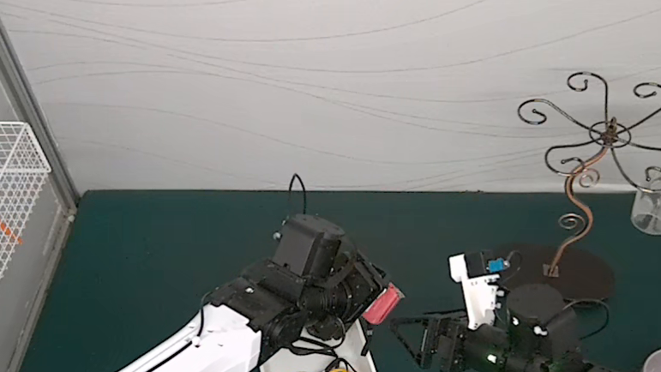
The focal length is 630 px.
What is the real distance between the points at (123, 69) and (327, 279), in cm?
60.5
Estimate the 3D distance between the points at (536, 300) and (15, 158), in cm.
61.2
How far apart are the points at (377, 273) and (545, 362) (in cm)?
23.1
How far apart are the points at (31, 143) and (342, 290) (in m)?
0.43
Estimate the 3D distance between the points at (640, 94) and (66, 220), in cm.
104.7
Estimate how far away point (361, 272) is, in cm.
76.1
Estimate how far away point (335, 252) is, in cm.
68.1
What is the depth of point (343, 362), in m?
0.96
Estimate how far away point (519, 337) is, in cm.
65.8
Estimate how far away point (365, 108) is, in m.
1.13
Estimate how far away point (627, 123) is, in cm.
88.3
